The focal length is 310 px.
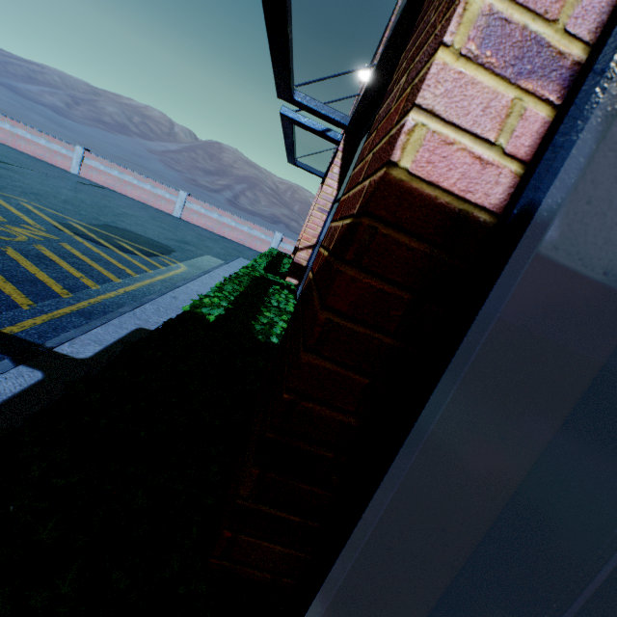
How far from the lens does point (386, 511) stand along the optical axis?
0.86 m

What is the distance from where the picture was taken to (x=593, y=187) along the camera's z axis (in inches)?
26.0

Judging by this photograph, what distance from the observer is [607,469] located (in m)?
0.68

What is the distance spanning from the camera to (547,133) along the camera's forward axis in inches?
24.6

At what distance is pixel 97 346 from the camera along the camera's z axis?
11.4ft

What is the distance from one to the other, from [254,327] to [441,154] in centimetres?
234

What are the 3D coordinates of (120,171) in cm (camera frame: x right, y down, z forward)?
(-1081, -792, 1778)

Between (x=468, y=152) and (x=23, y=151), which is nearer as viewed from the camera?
(x=468, y=152)

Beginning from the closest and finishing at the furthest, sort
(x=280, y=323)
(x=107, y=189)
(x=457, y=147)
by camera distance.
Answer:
(x=457, y=147), (x=280, y=323), (x=107, y=189)

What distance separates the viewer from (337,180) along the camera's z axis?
5.41 m

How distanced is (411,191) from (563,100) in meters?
0.34

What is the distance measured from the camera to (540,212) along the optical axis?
62 centimetres

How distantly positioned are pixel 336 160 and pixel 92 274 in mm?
4811

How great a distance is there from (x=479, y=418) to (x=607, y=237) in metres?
0.51

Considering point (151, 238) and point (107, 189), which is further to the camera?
point (107, 189)

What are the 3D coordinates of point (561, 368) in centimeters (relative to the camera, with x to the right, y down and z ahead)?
(63, 15, 76)

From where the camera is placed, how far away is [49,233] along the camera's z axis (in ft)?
21.8

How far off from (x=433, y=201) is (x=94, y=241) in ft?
28.8

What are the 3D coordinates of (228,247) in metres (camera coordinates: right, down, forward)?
(-4.01, -3.09, 15.55)

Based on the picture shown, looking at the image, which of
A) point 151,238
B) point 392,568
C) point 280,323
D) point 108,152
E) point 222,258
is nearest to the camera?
point 392,568

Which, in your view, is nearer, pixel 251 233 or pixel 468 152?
pixel 468 152

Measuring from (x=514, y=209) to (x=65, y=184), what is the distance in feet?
56.4

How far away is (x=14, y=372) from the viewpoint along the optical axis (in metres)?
2.66
